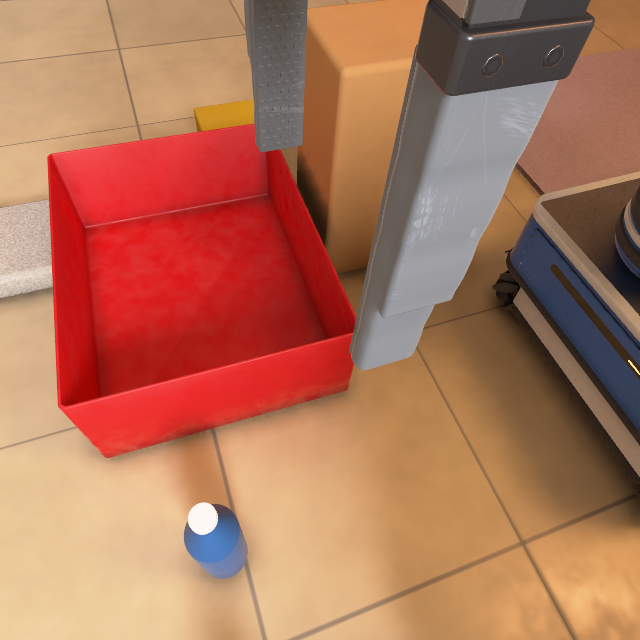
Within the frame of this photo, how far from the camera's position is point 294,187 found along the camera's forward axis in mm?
932

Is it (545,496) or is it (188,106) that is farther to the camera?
(188,106)

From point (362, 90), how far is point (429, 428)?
57.2 cm

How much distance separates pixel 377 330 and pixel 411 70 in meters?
0.085

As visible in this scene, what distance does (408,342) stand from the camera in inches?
7.11

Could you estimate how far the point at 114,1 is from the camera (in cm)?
173.0

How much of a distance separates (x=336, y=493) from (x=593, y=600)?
1.358ft

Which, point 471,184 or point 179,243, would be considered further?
point 179,243

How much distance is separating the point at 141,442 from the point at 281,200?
0.577 m

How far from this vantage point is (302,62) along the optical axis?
229 millimetres

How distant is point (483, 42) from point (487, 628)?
825 mm

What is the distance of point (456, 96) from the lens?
0.296ft

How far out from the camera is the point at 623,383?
2.442ft

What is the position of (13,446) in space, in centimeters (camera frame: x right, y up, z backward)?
(-51.4, -21.2, -81.9)

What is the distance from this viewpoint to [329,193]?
87.3 cm

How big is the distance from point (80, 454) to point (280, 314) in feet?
1.431

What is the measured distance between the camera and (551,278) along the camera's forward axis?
83.4 centimetres

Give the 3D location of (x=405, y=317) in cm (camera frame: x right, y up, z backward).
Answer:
(2.9, 0.1, -16.4)

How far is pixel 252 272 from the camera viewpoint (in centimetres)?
105.4

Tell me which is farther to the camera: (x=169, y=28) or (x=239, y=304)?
(x=169, y=28)

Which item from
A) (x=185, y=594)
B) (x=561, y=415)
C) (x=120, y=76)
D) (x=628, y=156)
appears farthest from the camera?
(x=120, y=76)

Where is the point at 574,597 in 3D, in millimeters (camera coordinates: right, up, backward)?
(384, -418, -736)

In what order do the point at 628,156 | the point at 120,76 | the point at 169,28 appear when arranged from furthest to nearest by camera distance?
1. the point at 169,28
2. the point at 120,76
3. the point at 628,156
